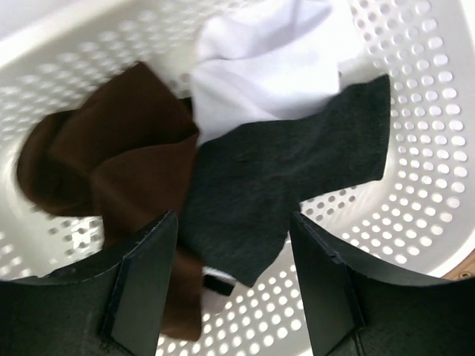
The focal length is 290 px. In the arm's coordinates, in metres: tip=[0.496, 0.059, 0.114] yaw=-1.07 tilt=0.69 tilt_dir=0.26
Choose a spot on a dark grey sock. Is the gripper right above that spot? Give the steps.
Dark grey sock: pixel (254, 173)
Where the gripper would land: (218, 189)
Gap right in the picture ≈ 0.027 m
Gap up in the picture ≈ 0.012 m
Picture right, in the arm's axes = (cos(yaw), sin(yaw)) = (cos(-1.07), sin(-1.07)) = (0.480, -0.877)
Picture up, in the arm's axes = (-sin(yaw), cos(yaw)) = (0.877, 0.480)
Move = gap right · picture right + gap up · picture up = 0.027 · (0.480, -0.877) + 0.012 · (0.877, 0.480) = (0.023, -0.018) m
Target = tip + move = (0.496, 0.059) + (0.023, -0.018) = (0.519, 0.041) m
Length of the move = √(0.023² + (-0.018)²) = 0.029 m
Lined up (within 0.02 m)? 0.029 ≥ 0.02, so no
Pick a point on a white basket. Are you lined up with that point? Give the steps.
White basket: pixel (411, 219)
Where the gripper would land: (218, 189)
Gap right in the picture ≈ 0.158 m
Gap up in the picture ≈ -0.026 m
Picture right, in the arm's axes = (cos(yaw), sin(yaw)) = (cos(-1.07), sin(-1.07)) = (0.480, -0.877)
Picture up, in the arm's axes = (-sin(yaw), cos(yaw)) = (0.877, 0.480)
Move = gap right · picture right + gap up · picture up = 0.158 · (0.480, -0.877) + (-0.026) · (0.877, 0.480) = (0.053, -0.151) m
Target = tip + move = (0.496, 0.059) + (0.053, -0.151) = (0.549, -0.092) m
Length of the move = √(0.053² + (-0.151)²) = 0.160 m
Lined up (within 0.02 m)? 0.160 ≥ 0.02, so no
